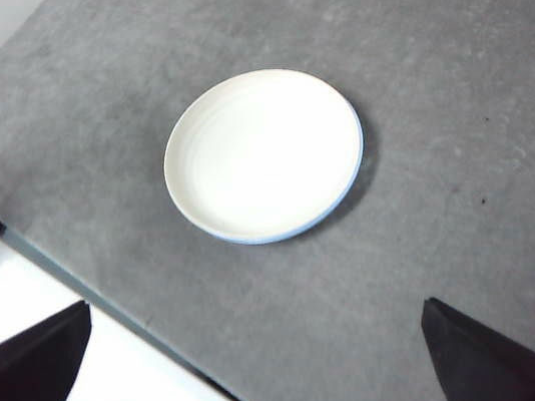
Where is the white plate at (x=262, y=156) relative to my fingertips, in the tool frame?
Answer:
right by 0.7 cm; down by 5.3 cm; forward by 36.0 cm
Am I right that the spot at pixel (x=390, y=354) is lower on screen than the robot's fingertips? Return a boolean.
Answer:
true
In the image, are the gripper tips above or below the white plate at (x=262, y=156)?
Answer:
below
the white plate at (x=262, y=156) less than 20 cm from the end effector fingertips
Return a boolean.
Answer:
false
